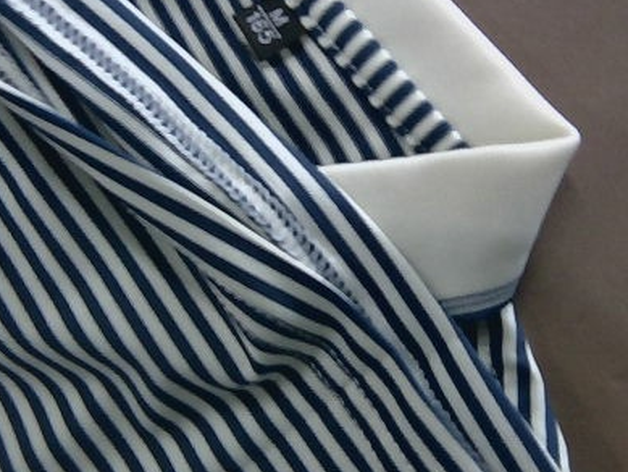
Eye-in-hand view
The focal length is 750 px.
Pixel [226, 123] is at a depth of 7 inches.
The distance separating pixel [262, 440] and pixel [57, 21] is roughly 4 inches.
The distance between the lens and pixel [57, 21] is 7 inches.
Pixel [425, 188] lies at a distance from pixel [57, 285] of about 4 inches.
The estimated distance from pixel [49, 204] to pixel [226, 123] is 2 inches.
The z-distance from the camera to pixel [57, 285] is 7 inches.
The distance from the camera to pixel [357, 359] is 7 inches.
